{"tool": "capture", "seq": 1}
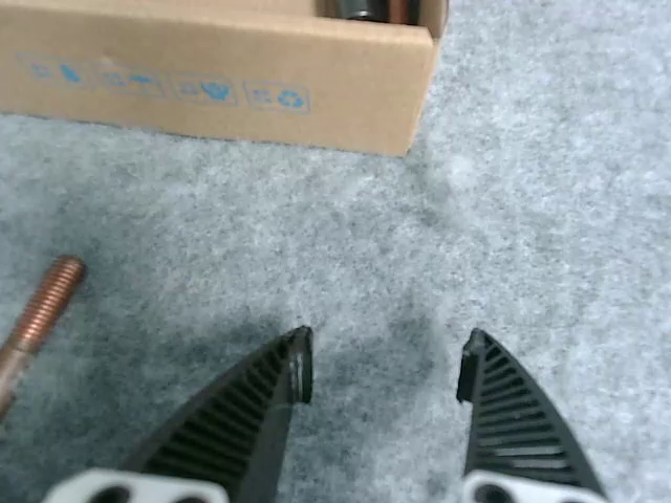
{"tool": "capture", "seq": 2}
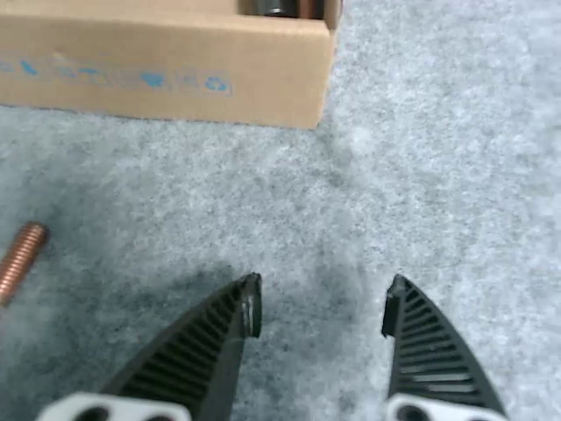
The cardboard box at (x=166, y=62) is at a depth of 13 cm.
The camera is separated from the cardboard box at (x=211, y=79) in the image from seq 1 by 14 cm.
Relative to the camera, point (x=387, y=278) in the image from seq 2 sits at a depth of 14 cm.
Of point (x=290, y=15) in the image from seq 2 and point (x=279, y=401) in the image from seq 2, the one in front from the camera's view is point (x=279, y=401) in the image from seq 2.
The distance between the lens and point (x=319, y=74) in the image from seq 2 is 13 cm.
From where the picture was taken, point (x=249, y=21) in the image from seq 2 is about 12 cm away.
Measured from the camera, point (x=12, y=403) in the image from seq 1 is 13 cm away.
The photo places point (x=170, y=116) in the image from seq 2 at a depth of 16 cm.
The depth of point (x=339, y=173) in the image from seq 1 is 16 cm.
